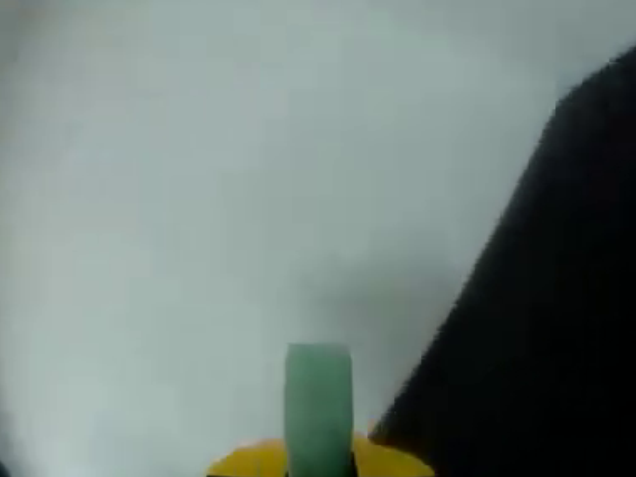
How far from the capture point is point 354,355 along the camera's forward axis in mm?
652

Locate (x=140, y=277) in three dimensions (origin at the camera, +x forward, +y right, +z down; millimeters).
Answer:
(740, -408, 82)

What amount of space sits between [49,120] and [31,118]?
121mm

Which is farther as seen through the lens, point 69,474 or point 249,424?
point 69,474

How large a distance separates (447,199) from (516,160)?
0.142m

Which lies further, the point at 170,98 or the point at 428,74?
the point at 170,98

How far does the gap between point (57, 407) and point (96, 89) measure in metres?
1.118

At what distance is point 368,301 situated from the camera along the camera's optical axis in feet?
2.059

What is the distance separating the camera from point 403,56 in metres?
0.536

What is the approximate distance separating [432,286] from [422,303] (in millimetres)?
36

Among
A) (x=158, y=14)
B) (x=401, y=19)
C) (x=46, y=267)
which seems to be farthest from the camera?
(x=46, y=267)

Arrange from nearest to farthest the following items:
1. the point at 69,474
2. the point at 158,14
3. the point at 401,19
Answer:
the point at 401,19 < the point at 158,14 < the point at 69,474

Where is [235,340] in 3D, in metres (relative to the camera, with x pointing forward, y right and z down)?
(0.706, -0.173, 0.210)

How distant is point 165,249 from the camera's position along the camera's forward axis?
2.330ft

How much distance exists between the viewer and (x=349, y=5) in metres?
0.532

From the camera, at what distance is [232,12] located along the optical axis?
1.931 feet

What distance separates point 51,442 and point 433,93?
6.132 ft

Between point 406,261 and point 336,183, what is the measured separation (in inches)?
7.06

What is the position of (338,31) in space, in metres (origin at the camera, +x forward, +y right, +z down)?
(0.552, 0.035, -0.370)

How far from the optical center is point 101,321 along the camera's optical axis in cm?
79.9

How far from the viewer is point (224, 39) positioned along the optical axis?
60.3 centimetres

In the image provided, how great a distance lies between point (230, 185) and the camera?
650mm

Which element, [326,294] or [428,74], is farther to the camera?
[326,294]
